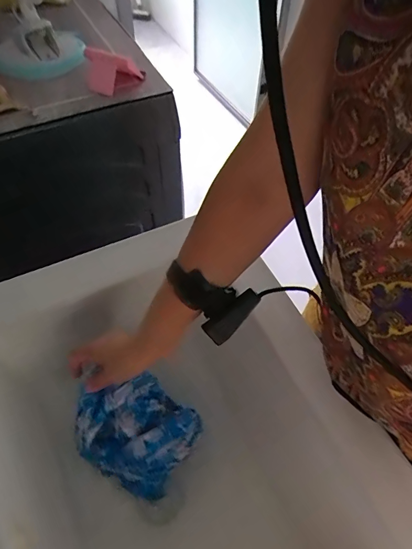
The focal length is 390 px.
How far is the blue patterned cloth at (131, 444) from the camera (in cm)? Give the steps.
Endpoints: (81, 387), (185, 458)
Actual size ~ 16.3 cm
Apparent size = sqrt((185 - 81)**2 + (458 - 387)**2) = 126 px
Distance from the camera = focal length * actual size / apparent size = 390 * 16.3 / 126 = 50.5 cm
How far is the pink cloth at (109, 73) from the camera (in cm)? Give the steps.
Endpoints: (87, 74), (144, 74)
Actual size ~ 11.1 cm
Apparent size = 144 - 87 = 57 px
Distance from the camera = focal length * actual size / apparent size = 390 * 11.1 / 57 = 75.9 cm
